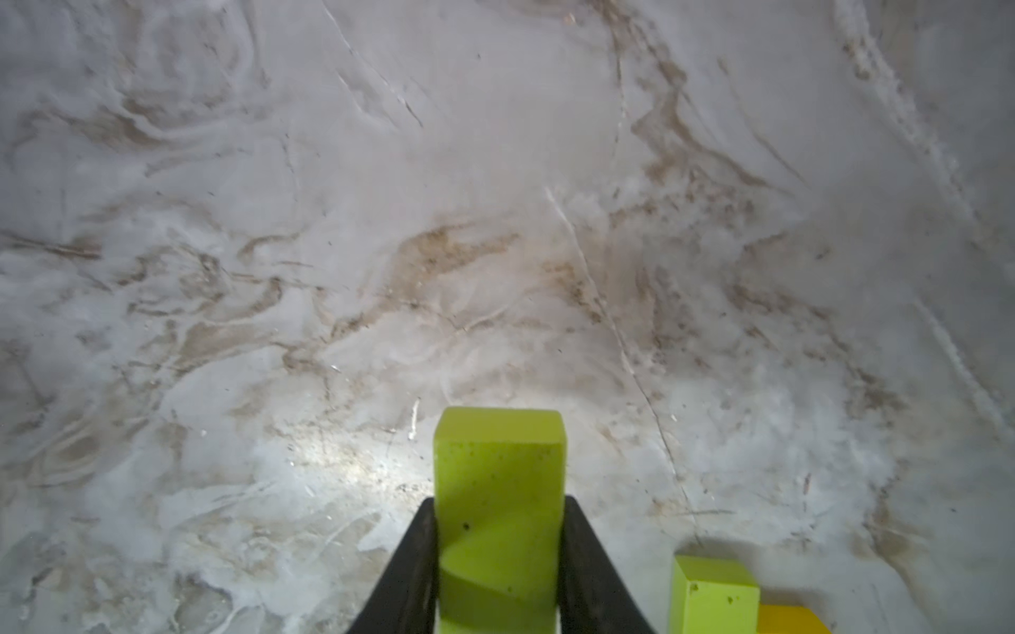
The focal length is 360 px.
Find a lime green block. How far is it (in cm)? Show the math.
Position in the image: (498, 450)
Edges: (437, 520), (562, 520)
Size in the image = 562 - 437 = 125 px
Real size ≈ 2.8 cm
Distance = focal length · real size / size in the image = 360 · 2.8 / 125 = 8.1 cm
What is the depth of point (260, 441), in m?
0.179
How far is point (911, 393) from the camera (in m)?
0.150
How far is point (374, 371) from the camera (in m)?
0.171
